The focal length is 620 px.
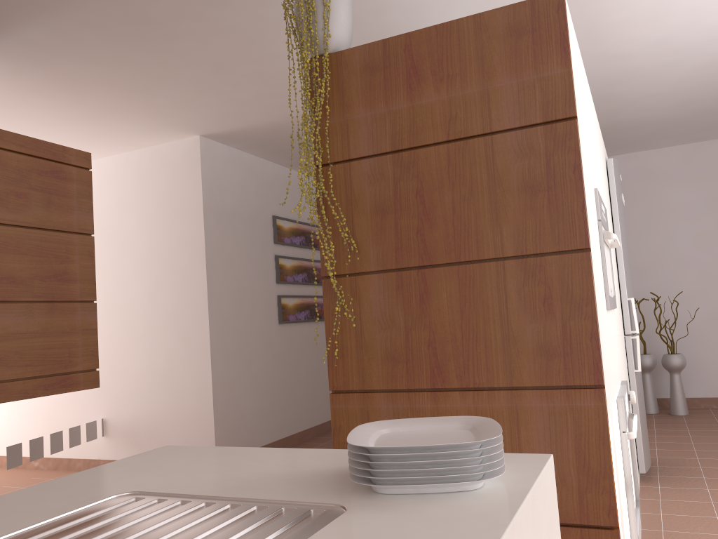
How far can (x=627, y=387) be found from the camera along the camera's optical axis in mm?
2709

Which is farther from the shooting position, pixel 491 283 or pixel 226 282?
pixel 226 282

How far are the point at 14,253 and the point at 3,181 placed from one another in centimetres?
32

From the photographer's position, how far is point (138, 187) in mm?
4863

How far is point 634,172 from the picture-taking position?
20.1ft

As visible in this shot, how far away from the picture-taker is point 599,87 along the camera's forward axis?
13.8 feet

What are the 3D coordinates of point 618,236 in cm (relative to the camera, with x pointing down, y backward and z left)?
(-20, -366, -153)

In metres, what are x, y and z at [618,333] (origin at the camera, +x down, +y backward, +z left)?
(0.31, -3.01, -1.26)

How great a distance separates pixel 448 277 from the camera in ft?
6.59

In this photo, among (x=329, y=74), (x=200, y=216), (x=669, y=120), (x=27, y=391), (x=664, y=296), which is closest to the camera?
(x=329, y=74)

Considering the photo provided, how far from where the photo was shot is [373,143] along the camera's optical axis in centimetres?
214

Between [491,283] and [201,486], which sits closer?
[201,486]

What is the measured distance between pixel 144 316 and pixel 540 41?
376 cm

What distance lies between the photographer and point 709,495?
326cm

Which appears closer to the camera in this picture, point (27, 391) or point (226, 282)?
point (27, 391)

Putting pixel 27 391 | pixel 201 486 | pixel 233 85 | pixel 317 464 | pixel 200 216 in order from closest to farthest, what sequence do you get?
pixel 201 486, pixel 317 464, pixel 27 391, pixel 233 85, pixel 200 216

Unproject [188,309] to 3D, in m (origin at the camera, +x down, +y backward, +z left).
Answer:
(0.29, -4.60, 1.26)

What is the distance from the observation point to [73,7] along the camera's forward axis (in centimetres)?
273

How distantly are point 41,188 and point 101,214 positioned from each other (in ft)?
7.14

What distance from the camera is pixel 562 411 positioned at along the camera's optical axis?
1844 millimetres

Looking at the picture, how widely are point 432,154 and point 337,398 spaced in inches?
35.1

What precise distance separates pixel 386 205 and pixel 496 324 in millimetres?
541

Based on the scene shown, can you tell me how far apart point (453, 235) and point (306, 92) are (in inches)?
28.9
